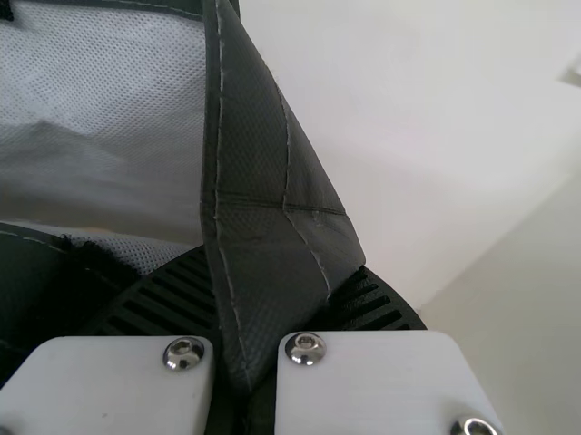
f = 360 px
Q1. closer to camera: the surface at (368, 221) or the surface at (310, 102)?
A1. Going with the surface at (310, 102).

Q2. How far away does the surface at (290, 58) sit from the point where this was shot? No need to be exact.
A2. 28cm, roughly.

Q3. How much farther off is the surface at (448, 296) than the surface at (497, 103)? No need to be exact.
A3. The gap is 18cm.

